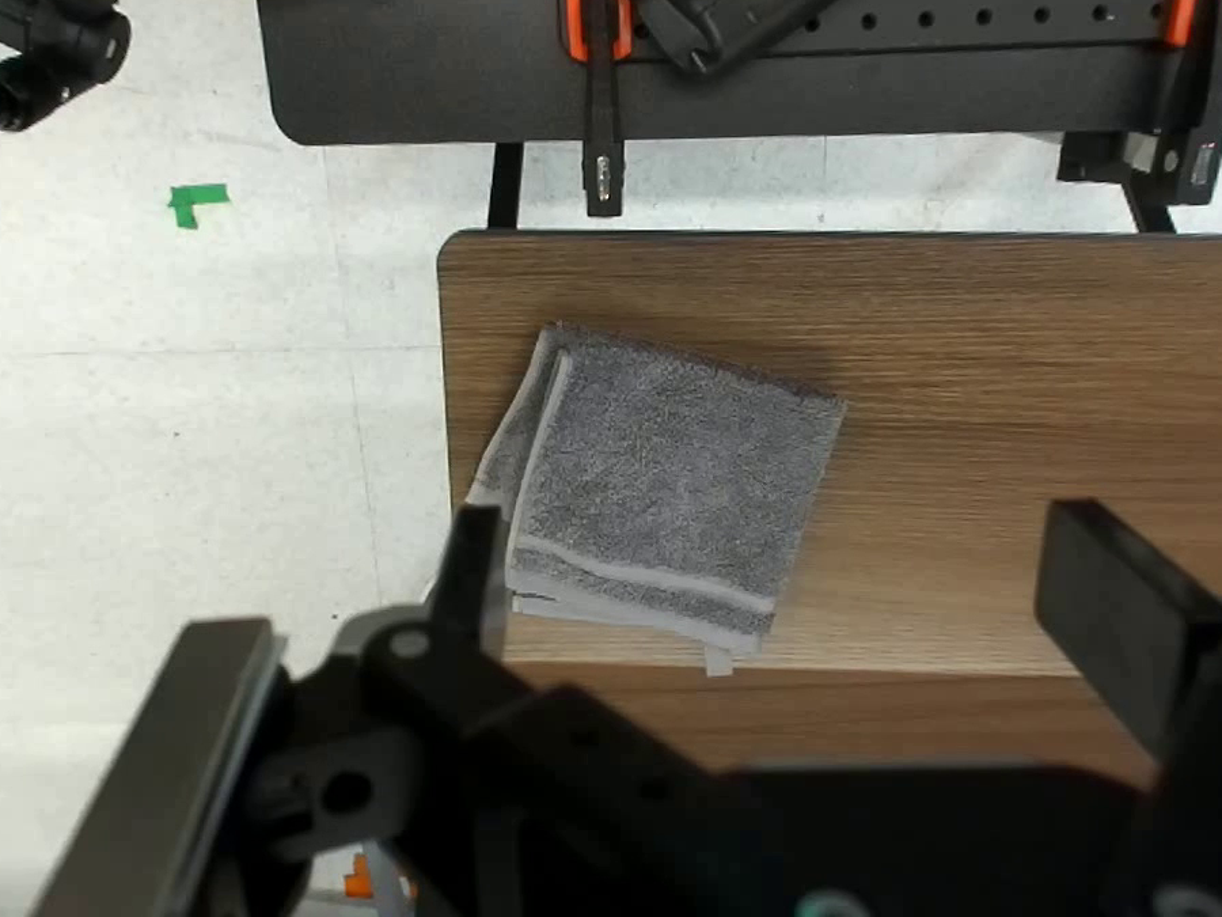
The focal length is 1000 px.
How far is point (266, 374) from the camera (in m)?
1.361
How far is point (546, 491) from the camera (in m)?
0.568
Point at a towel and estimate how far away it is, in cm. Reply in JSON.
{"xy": [655, 459], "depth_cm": 55.2}
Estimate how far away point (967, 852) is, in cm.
8.5
